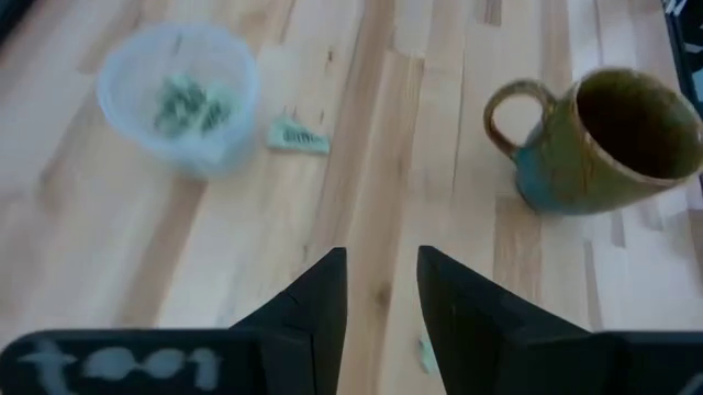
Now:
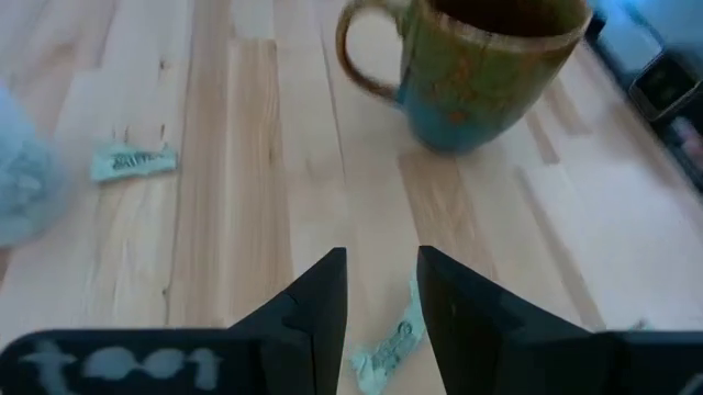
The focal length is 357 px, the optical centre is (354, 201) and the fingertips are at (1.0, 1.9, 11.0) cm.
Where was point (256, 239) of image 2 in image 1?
[375, 229]
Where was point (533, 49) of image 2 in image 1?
[646, 182]
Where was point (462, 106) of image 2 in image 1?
[572, 193]
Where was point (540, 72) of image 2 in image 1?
[643, 194]
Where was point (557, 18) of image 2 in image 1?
[676, 160]
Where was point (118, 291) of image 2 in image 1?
[272, 236]
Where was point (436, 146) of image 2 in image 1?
[531, 203]
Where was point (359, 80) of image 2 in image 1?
[494, 136]
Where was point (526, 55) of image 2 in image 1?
[639, 183]
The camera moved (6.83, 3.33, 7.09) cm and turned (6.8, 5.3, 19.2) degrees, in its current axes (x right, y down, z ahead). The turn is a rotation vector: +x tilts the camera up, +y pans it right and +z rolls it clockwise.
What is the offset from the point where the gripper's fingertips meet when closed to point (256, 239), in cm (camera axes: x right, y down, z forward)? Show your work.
Match in image 1: (375, 229)
Lens distortion: small
Without the rotation = (375, 229) rotated by (-6.8, -5.3, -19.2) degrees = (358, 268)
Parallax in x = 358 - 256 = 102 px
Pixels from centre = 358 - 354 = 4 px
Depth = (focal length · move right - pixels from centre · move ahead) / parallax = (357 · 6.83 - 4 · 7.09) / 102 = (2438.31 - 28.36) / 102 = 2409.95 / 102 = 23.6 cm
Right of the camera = (x - centre x) · depth / focal length = (256 - 354) · 23.6 / 357 = -6.5 cm
Down from the camera = (y - centre y) · depth / focal length = (239 - 201) · 23.6 / 357 = 2.5 cm
Offset = (right, down, depth) - fingertips = (-6.5, 2.5, 23.6) - (1.0, 1.9, 11.0) = (-7.5, 0.6, 12.6) cm
Between the fingers? no
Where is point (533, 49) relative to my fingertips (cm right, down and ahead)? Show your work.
Match in image 1: (646, 182)
Lens distortion: small
Without the rotation = (646, 182) rotated by (-6.8, -5.3, -19.2) degrees = (578, 141)
Parallax in y = 141 - 49 = 92 px
Pixels from centre = 141 - 201 = -60 px
Depth = (focal length · move down - pixels from centre · move ahead) / parallax = (357 · 3.33 - (-60) · 7.09) / 92 = (1188.81 - (-425.4)) / 92 = 1614.21 / 92 = 17.5 cm
Right of the camera = (x - centre x) · depth / focal length = (533 - 354) · 17.5 / 357 = 8.8 cm
Down from the camera = (y - centre y) · depth / focal length = (49 - 201) · 17.5 / 357 = -7.5 cm
Offset = (right, down, depth) - fingertips = (8.8, -7.5, 17.5) - (1.0, 1.9, 11.0) = (7.8, -9.4, 6.5) cm
Between the fingers? no
